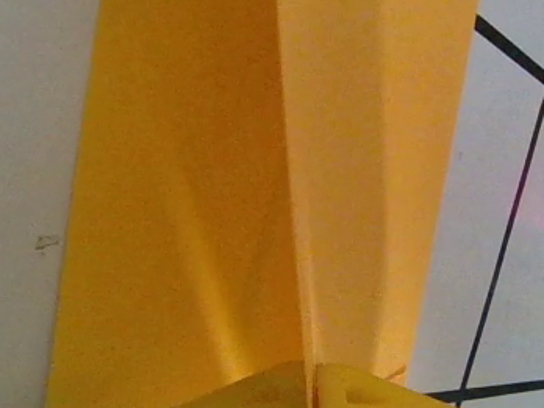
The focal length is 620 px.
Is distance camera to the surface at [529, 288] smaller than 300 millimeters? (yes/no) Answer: Yes
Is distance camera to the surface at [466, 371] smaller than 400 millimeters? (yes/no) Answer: Yes
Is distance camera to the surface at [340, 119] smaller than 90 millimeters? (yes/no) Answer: No
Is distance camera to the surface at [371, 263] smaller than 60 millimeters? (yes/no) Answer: No
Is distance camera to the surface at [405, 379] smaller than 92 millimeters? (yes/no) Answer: No
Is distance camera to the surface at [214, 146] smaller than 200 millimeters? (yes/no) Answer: Yes
